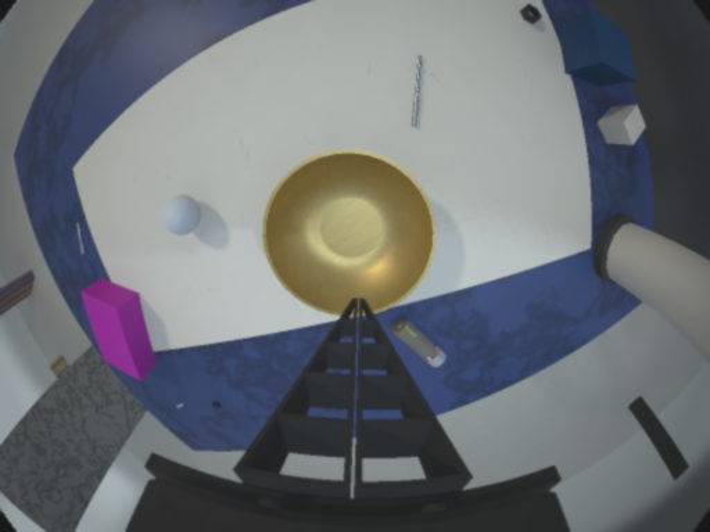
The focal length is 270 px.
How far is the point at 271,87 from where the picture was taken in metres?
0.193

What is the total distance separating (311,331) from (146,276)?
230mm

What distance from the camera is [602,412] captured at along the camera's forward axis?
1365 millimetres

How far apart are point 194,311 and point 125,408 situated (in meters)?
1.737

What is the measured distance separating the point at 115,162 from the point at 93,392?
1.720 m

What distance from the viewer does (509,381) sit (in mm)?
311

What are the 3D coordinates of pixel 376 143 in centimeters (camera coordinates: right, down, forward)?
(1.8, -10.4, 21.0)

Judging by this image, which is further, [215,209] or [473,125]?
[215,209]

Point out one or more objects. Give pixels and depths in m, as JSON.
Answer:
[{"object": "block", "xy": [616, 126], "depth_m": 0.152}, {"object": "battery", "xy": [419, 341], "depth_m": 0.261}, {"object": "box", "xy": [119, 327], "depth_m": 0.249}, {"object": "ball", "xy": [182, 215], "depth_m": 0.205}, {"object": "bowl", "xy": [350, 232], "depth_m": 0.237}]

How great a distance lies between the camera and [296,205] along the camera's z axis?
0.714ft

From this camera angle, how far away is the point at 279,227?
215mm

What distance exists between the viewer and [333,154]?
0.582 ft

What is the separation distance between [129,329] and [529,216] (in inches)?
19.71

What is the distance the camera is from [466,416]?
49.86 inches

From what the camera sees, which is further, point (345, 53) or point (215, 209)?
point (215, 209)

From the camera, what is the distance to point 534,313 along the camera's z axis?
26.7 centimetres

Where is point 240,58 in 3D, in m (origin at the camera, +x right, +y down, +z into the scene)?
(-0.106, -0.193, 0.180)

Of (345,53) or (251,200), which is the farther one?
(251,200)
